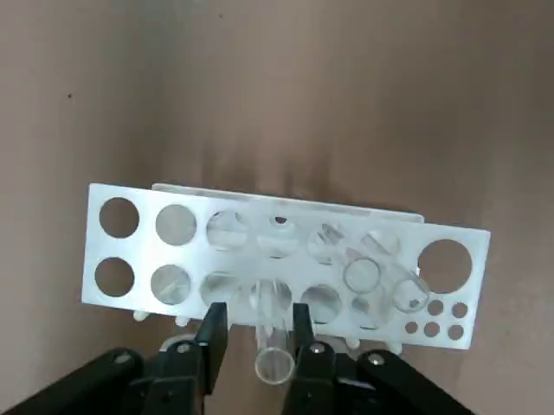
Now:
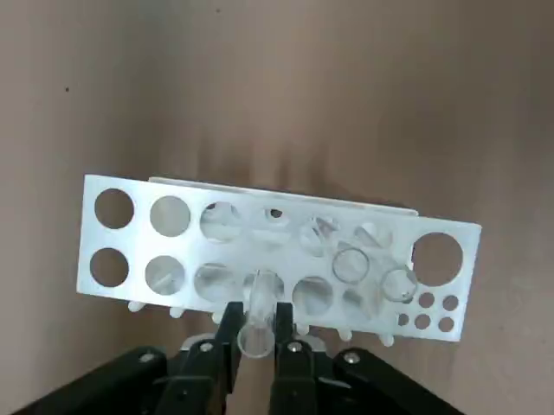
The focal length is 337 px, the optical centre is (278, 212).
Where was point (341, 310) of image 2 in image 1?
[349, 319]
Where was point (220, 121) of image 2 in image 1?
[223, 127]
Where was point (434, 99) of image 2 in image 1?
[438, 103]
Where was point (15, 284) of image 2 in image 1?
[17, 293]
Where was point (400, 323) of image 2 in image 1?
[409, 331]
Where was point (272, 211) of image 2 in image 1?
[276, 217]
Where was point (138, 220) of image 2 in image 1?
[144, 229]
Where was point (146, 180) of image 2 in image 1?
[150, 188]
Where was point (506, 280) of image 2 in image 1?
[513, 285]
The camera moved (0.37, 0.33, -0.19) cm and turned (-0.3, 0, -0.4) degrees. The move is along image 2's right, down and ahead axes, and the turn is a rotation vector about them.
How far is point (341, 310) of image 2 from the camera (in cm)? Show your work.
Match in image 1: (349, 319)
Lens distortion: small
With the camera's turn undone = (349, 319) rotated by (0.3, 0, 0.4) degrees = (348, 318)
Parallax in y = 318 - 310 = 8 px, too small to triangulate
Estimated depth ≈ 19.0 cm
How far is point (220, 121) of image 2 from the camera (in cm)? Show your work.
Match in image 1: (223, 127)
Lens distortion: small
With the camera's turn undone = (223, 127) rotated by (0.3, 0, 0.4) degrees = (224, 125)
Parallax in x = 224 - 220 = 4 px, too small to triangulate
Estimated depth ≈ 27.5 cm
